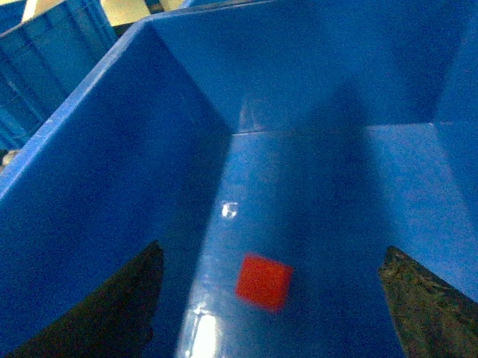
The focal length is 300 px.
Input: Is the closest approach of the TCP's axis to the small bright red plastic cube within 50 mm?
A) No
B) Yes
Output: A
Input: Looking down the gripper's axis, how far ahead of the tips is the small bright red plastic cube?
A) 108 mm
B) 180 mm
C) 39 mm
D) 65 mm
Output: A
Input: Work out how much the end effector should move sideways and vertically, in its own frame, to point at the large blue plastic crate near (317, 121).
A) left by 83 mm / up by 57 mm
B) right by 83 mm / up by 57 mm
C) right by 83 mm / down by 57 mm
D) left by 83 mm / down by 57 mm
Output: C
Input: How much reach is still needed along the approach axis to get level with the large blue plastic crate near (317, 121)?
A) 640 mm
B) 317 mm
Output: B
